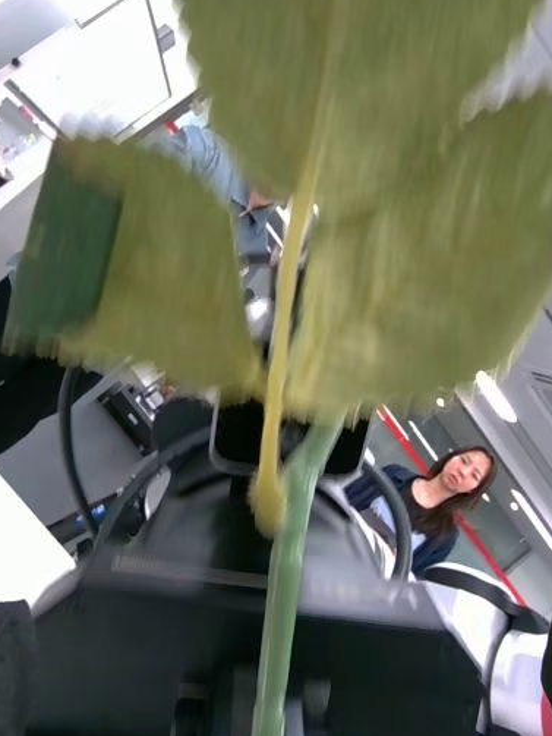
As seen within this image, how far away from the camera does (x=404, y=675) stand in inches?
5.76

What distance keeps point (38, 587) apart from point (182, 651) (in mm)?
617

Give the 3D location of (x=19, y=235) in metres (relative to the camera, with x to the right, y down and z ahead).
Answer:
(-0.831, -0.432, 1.859)

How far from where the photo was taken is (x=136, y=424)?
428.7 centimetres

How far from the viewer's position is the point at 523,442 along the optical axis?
199.33 inches

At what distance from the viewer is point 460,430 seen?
4930 millimetres

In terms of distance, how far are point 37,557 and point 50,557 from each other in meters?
0.015

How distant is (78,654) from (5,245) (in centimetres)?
193.5

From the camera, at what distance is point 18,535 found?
2.208ft

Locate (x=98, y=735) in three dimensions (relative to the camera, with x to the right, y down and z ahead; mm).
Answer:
(-44, 91, 148)

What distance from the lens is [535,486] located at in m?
4.965

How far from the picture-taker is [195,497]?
0.203 meters

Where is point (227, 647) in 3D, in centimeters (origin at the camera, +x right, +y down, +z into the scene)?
(-1.1, 6.6, 14.0)

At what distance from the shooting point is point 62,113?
3.634 metres

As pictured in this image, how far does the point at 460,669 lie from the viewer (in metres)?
0.144

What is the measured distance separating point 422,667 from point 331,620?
0.028m
